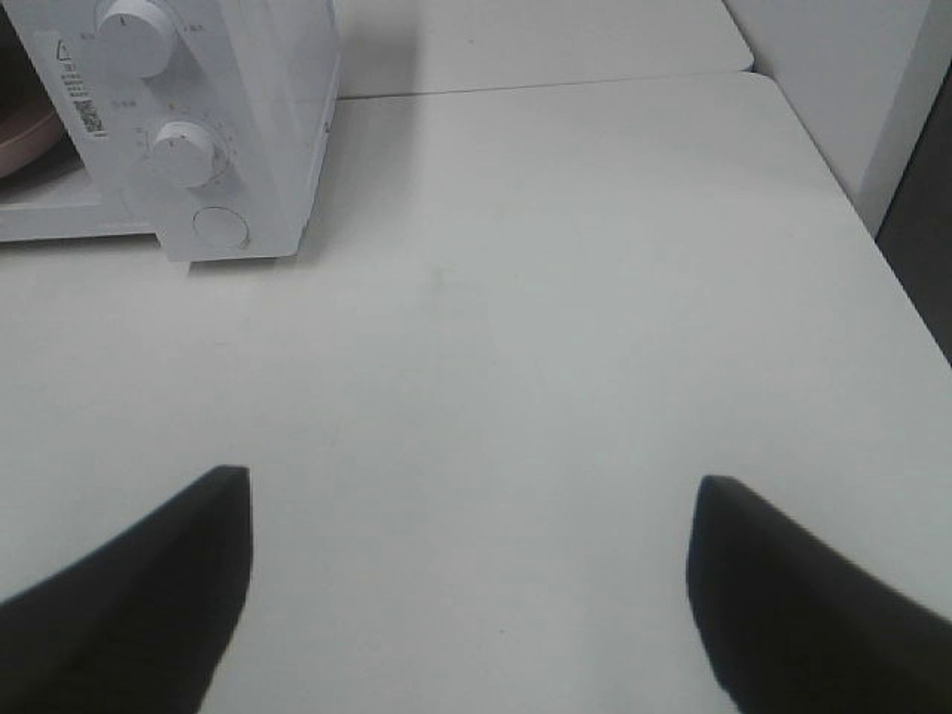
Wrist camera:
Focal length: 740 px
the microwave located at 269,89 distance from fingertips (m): 0.42
